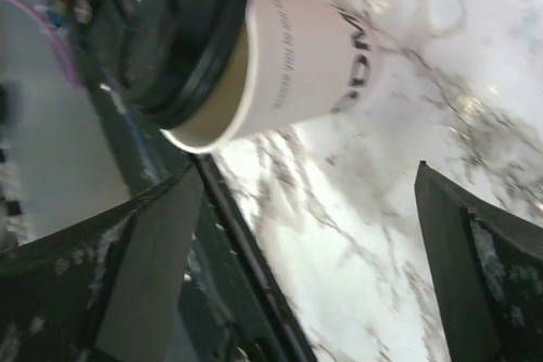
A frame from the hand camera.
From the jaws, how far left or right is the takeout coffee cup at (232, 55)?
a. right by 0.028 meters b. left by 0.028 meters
b.
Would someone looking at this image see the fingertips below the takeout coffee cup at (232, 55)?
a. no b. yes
b.
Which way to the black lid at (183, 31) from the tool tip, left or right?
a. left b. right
a.
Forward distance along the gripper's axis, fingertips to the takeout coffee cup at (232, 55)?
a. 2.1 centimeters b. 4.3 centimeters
b.
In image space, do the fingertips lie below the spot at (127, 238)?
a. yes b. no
b.
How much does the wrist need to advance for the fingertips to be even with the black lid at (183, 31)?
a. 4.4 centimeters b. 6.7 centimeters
a.
